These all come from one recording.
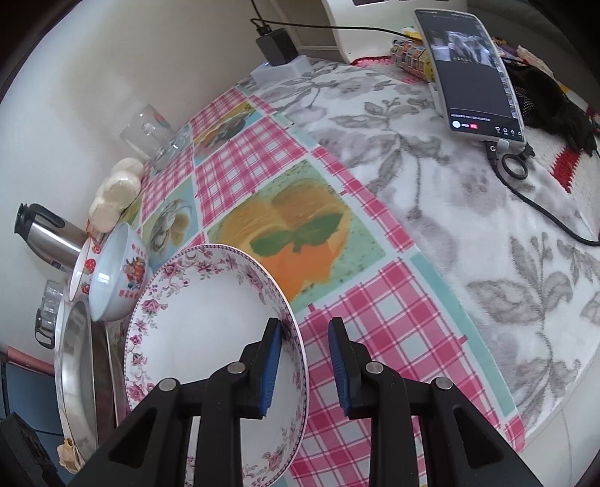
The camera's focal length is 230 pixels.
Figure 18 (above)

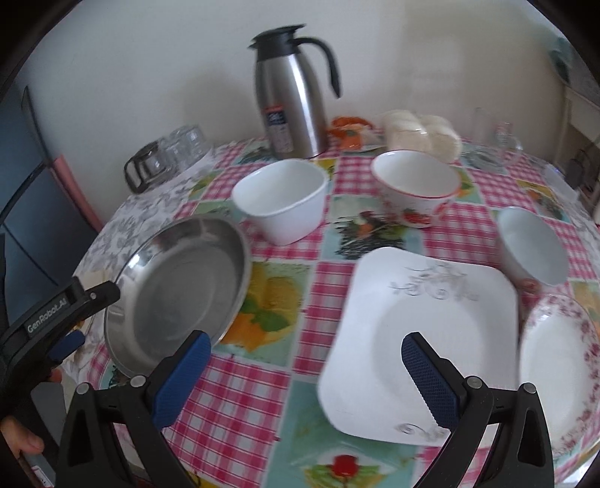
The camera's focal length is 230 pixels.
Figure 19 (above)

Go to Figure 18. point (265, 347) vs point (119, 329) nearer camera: point (265, 347)
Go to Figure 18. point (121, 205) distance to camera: 13.7 in
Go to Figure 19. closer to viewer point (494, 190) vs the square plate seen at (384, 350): the square plate seen at (384, 350)
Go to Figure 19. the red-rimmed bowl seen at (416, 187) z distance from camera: 11.3 in
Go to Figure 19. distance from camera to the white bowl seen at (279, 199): 12.7 in
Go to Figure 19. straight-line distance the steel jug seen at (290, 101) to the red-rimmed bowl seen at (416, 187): 10.2 in
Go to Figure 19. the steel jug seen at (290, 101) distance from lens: 13.0 in
